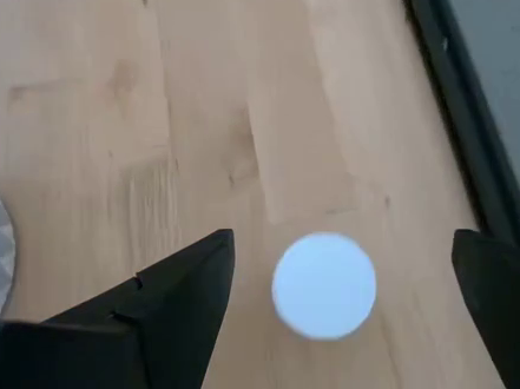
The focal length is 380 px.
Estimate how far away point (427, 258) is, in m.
0.206
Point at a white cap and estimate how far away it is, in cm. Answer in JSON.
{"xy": [324, 277], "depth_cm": 13.2}
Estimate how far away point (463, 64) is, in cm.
22.7
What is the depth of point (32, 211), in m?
0.210
